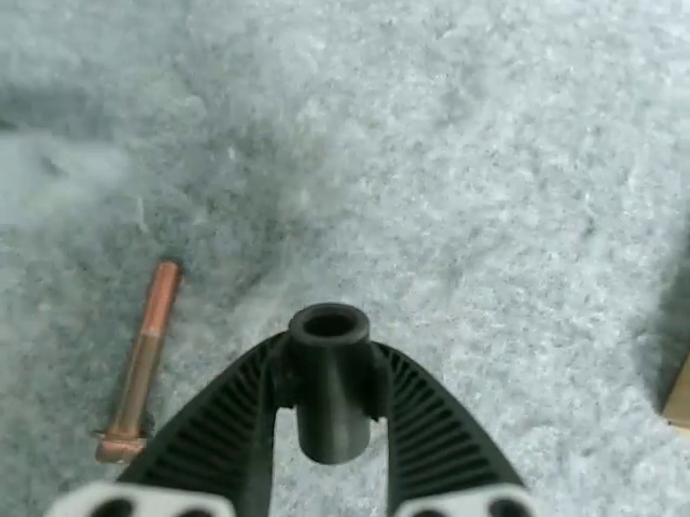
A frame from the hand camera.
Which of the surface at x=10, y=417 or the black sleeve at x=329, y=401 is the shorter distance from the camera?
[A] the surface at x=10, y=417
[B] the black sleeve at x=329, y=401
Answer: [B]
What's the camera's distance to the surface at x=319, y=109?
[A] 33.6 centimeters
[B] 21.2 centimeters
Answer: [B]
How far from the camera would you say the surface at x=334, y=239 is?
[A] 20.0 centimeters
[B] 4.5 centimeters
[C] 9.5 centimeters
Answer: [A]
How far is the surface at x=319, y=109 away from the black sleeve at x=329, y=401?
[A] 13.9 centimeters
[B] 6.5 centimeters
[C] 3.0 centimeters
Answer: [A]
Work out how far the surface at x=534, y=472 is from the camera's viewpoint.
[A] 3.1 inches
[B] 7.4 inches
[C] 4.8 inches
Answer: [B]
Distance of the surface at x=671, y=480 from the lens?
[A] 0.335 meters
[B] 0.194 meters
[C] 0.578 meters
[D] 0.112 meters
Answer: [B]
